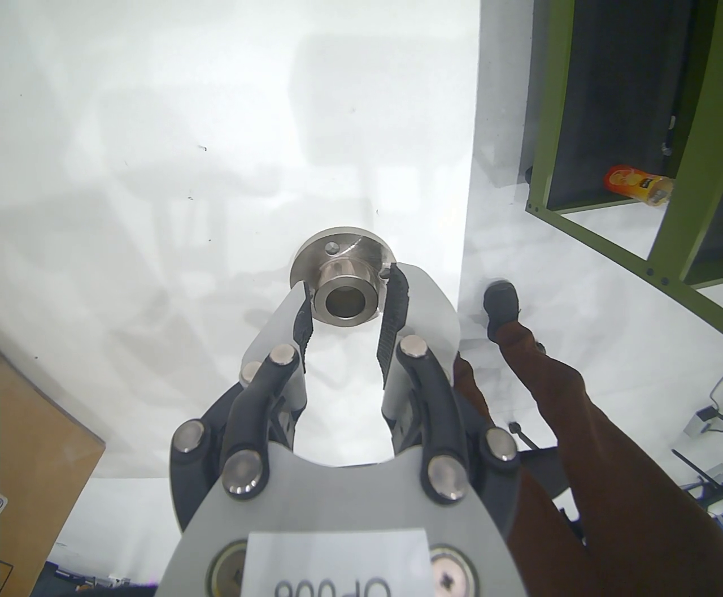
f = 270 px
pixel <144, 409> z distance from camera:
20.8 cm
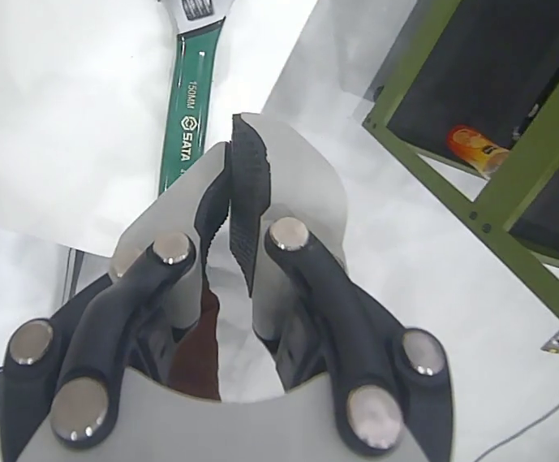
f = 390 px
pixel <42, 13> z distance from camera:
14.1 cm
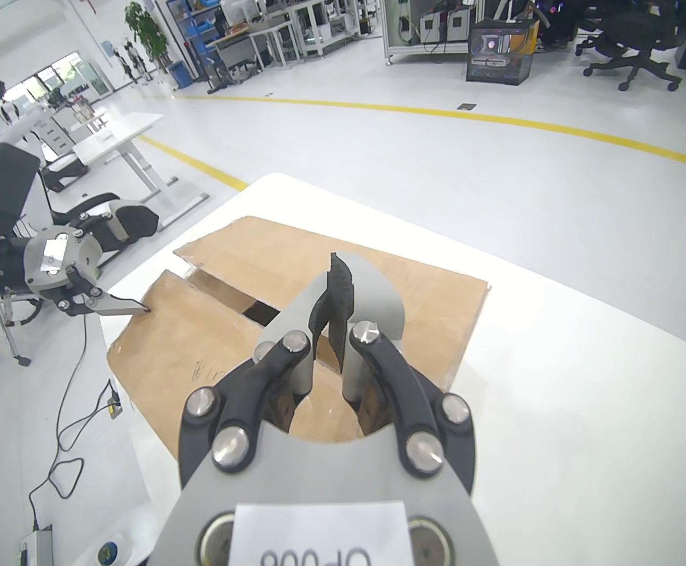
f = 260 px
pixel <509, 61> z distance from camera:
194.4 cm
